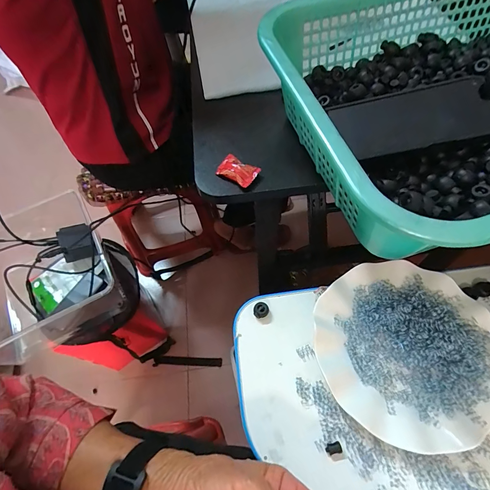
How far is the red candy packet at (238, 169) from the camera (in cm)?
32.9
